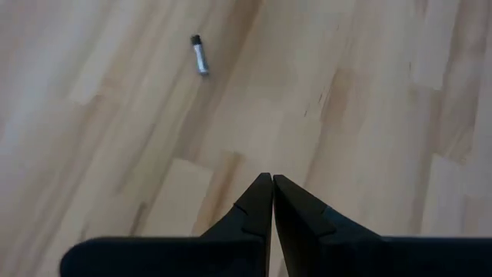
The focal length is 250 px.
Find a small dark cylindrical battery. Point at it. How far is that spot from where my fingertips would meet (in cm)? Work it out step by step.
Where the fingertips would meet: pixel (270, 184), depth: about 11.0 cm
Small dark cylindrical battery: pixel (202, 65), depth: about 26.0 cm
Forward = object depth - fingertip depth = 26.0 - 11.0 = 15.0 cm
Right of the fingertips: about -5.7 cm
Down from the fingertips: about -9.8 cm
Distance = sqrt(forward^2 + right^2 + down^2) = sqrt(15.0^2 + (-5.7)^2 + (-9.8)^2) = 18.8 cm
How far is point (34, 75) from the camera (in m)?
0.240
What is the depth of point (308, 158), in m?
0.266
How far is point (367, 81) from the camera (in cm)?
29.3
